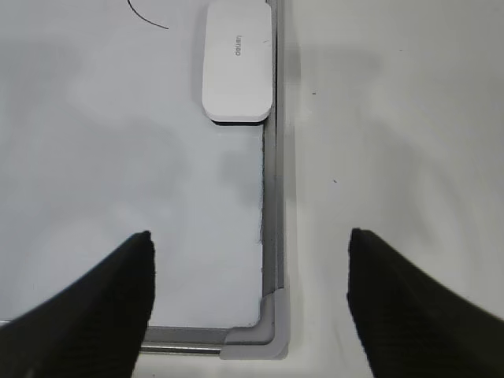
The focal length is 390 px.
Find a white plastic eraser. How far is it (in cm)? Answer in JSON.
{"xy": [239, 50], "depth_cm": 36.5}
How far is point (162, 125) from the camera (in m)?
0.348
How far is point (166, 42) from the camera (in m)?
0.385
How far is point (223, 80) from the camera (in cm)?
35.1
